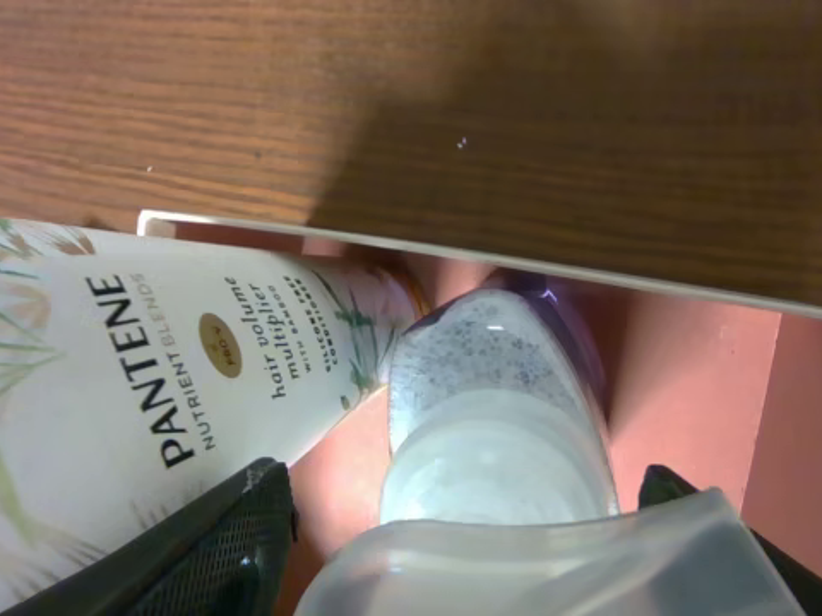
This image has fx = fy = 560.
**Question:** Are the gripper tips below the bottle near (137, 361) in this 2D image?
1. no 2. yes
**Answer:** 2

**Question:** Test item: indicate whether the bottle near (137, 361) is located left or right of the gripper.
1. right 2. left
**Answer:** 2

